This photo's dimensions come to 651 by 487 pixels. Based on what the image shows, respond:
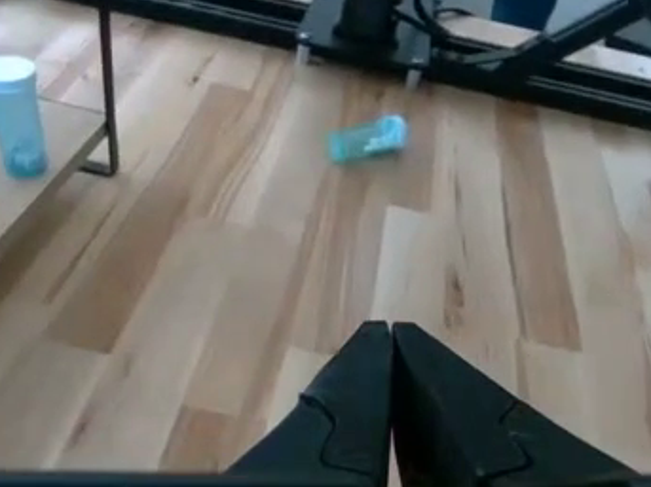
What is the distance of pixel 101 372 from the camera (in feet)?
1.027

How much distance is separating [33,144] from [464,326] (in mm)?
266

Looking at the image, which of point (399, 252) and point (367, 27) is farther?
point (367, 27)

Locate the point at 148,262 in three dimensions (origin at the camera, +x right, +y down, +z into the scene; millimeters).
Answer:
(-106, 11, 372)

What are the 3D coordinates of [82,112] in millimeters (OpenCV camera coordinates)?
(-155, -83, 395)

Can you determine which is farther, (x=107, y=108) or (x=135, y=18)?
(x=135, y=18)

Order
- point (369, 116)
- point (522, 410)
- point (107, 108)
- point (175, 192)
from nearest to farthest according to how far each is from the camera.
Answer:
point (522, 410) < point (107, 108) < point (175, 192) < point (369, 116)

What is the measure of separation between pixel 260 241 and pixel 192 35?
0.942 feet

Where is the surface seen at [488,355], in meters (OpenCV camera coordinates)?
(0.096, 0.066, 0.358)

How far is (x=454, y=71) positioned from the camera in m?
0.582

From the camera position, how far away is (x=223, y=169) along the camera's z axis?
0.448m

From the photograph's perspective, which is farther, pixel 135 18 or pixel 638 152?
pixel 135 18

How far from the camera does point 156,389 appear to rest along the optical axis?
310 mm

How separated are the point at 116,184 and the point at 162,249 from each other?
0.070 metres

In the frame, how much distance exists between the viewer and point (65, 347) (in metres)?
0.321

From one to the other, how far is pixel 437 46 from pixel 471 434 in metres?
0.584

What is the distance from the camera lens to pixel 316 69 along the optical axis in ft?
1.896

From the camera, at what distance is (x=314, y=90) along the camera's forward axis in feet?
1.799

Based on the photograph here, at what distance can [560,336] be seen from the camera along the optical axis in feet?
1.233

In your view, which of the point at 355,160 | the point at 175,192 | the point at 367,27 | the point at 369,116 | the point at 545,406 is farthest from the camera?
the point at 367,27

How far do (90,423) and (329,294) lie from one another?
0.492 ft

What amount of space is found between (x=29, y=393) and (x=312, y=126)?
29.9cm

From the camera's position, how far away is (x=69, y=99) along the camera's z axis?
48.2cm
